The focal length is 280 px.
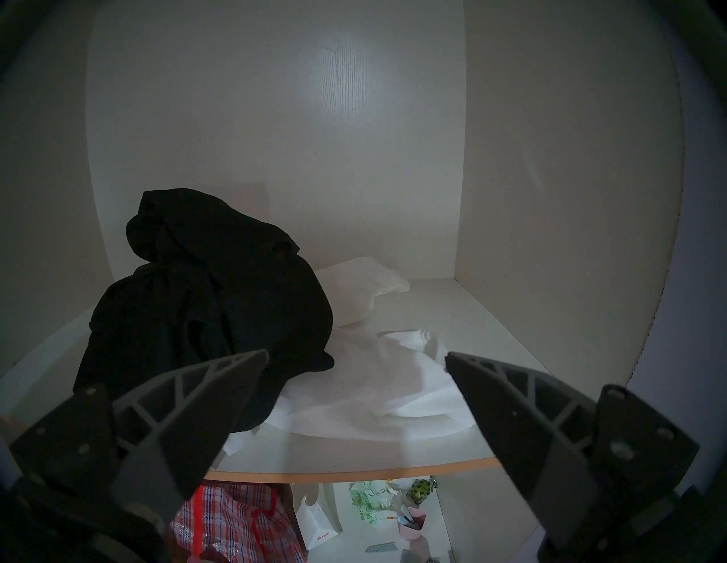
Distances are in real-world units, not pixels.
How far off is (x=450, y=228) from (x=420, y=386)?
0.51 m

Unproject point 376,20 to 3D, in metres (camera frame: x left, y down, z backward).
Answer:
(-0.037, -0.564, -0.522)

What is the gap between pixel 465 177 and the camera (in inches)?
24.93

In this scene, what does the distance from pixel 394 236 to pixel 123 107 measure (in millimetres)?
751

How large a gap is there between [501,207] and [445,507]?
892 millimetres

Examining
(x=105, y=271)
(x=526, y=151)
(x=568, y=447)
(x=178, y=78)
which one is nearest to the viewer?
(x=568, y=447)

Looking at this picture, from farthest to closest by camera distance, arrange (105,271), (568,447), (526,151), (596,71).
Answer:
1. (105,271)
2. (526,151)
3. (596,71)
4. (568,447)

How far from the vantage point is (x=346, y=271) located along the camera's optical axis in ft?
1.83

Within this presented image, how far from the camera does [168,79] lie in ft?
1.75

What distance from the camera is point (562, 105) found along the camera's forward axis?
313 mm

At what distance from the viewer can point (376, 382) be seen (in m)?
0.28

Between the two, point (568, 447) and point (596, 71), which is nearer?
point (568, 447)

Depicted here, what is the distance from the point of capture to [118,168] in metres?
0.59

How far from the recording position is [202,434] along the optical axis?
0.07 m

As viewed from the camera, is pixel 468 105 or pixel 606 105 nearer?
pixel 606 105

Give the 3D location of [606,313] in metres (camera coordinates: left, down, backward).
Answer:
(-0.284, 0.041, -0.277)

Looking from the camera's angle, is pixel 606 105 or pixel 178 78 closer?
pixel 606 105

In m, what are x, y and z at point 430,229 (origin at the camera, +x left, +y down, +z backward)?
(-0.181, -0.122, -0.692)

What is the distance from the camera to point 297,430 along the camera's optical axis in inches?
10.87

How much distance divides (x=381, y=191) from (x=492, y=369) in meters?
0.62

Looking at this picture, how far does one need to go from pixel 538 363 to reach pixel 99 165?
1.05m

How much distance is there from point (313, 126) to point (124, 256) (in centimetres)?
61.3

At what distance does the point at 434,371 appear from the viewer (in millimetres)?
290
